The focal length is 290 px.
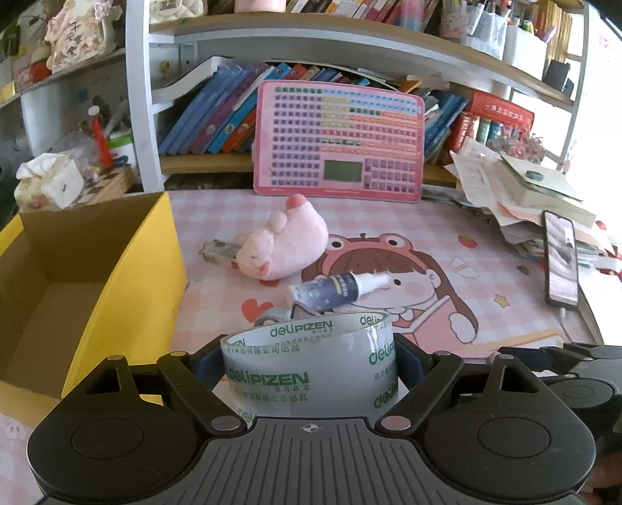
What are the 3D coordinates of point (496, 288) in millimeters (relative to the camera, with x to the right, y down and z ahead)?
(267, 30, 360)

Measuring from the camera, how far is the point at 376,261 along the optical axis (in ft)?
1.266

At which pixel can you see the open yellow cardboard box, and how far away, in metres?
(128, 288), 0.179 metres

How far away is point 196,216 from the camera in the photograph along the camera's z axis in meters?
0.442

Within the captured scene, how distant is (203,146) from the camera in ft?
1.787

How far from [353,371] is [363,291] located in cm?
22.1

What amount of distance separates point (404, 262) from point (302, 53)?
1.874 feet

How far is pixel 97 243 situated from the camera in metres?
0.269

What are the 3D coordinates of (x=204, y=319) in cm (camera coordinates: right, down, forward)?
(-11.4, 5.4, 28.9)

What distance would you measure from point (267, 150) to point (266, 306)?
30.5 centimetres

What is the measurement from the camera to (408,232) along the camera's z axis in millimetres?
452

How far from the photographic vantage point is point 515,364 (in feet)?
0.254

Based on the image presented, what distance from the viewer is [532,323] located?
0.308 meters

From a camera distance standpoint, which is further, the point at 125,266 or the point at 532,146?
the point at 532,146

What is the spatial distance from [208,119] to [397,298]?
496 mm

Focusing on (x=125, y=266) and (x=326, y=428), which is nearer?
(x=326, y=428)

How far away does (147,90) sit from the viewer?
0.385m

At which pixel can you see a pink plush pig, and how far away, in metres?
(284,245), 0.307 metres

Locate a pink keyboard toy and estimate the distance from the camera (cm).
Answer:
(338, 144), 49.0 cm

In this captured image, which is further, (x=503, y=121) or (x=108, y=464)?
(x=503, y=121)
